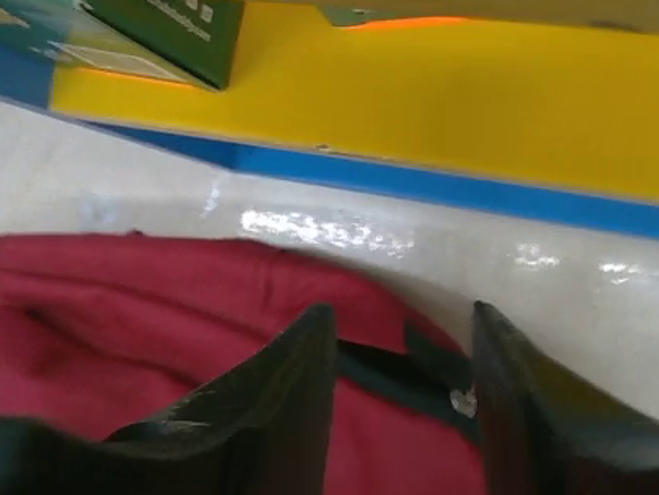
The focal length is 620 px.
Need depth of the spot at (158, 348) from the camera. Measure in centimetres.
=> It's roughly 31.7 centimetres from the lens.
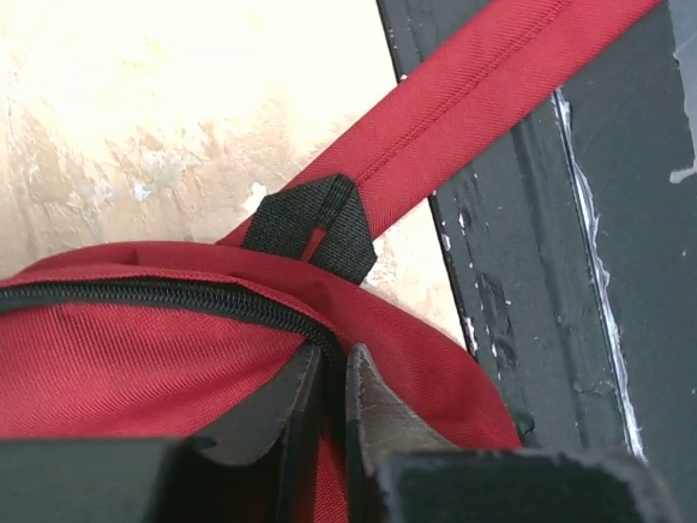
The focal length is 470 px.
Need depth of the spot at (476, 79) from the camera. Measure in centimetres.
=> It's roughly 19.4 centimetres from the lens.
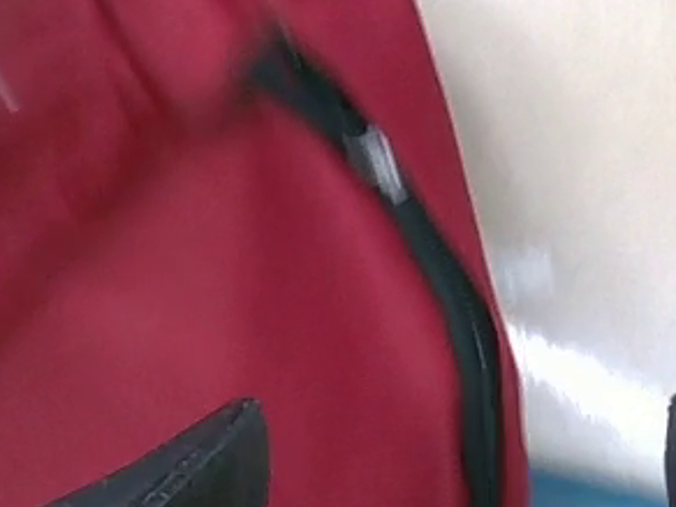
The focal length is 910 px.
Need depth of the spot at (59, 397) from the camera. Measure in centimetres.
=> It's roughly 26.6 centimetres from the lens.
